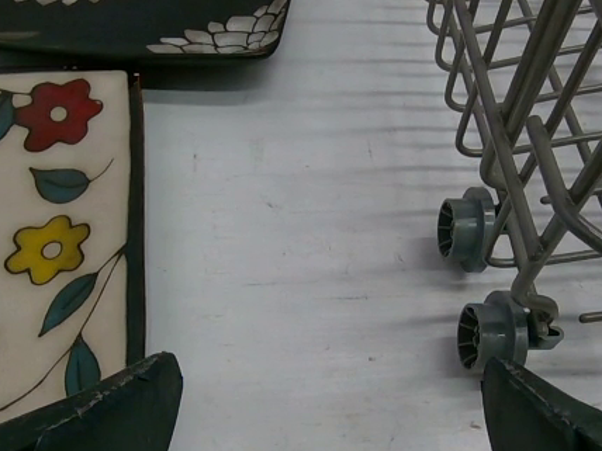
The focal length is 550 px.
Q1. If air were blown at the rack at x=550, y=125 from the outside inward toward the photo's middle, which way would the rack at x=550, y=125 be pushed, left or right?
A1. left

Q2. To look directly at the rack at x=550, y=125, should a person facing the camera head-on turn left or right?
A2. left

